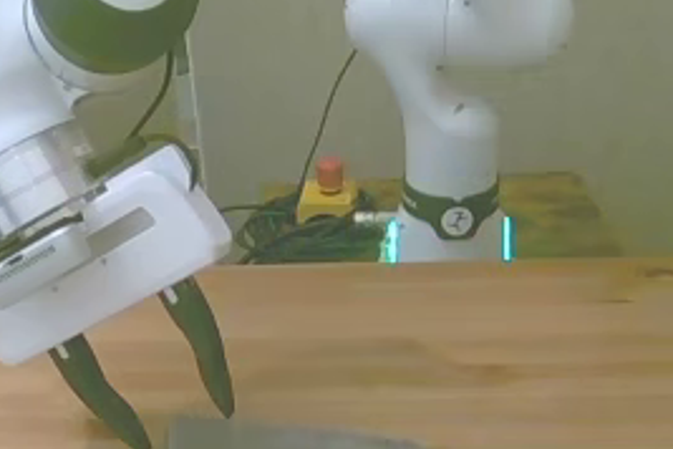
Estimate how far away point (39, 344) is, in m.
0.698
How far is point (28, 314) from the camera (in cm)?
69.0
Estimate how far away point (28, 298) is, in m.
0.686
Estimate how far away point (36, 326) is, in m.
0.692
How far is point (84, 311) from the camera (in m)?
0.677
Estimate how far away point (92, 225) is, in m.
0.653
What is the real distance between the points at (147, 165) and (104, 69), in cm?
6.5
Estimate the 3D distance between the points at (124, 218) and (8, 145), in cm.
8.4
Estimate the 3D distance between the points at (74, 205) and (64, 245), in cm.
3.0
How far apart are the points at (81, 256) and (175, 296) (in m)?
0.069
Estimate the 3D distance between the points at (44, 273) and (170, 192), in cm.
11.5
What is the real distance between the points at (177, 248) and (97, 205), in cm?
6.0
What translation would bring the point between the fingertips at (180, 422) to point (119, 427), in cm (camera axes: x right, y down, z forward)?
-4.4, 0.4, 0.4
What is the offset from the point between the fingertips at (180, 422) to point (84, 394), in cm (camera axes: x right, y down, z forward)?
-6.8, -2.0, 0.1
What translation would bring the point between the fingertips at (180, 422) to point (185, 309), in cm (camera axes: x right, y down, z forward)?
0.9, -8.0, -4.6
